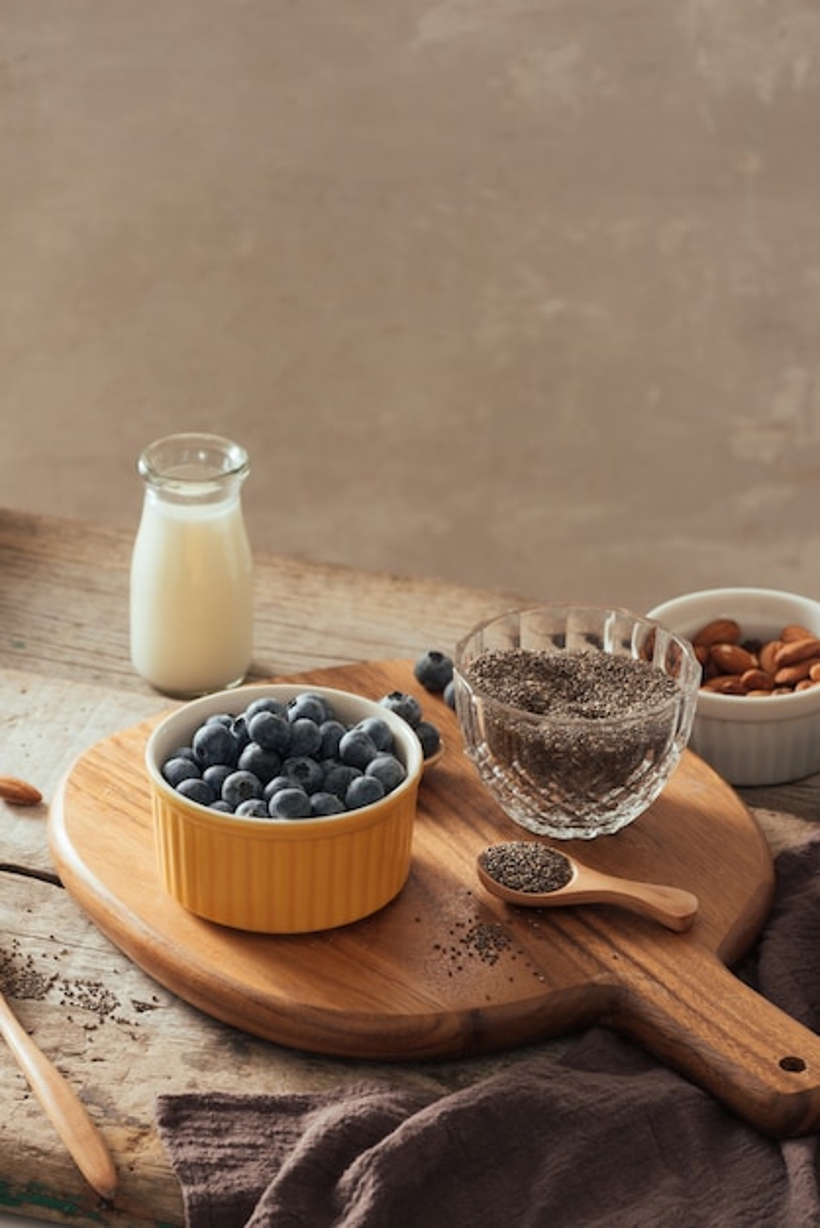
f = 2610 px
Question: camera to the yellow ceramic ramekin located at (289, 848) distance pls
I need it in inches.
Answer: The depth is 33.6 in.

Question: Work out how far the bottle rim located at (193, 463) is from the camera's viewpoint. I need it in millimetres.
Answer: The bottle rim located at (193, 463) sits about 1062 mm away.

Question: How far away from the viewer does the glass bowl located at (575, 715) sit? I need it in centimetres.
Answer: Estimated at 90.8 cm.

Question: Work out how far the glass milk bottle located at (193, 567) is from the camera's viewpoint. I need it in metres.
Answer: It's roughly 1.047 m from the lens.

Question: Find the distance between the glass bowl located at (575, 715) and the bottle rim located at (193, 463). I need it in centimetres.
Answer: Looks like 23.2 cm.

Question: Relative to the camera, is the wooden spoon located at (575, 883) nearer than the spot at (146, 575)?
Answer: yes

